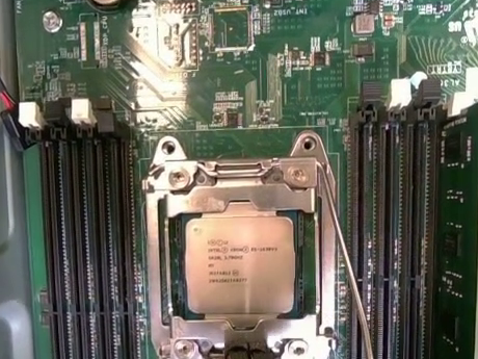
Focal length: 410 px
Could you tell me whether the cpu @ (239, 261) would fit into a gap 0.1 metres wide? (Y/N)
Y
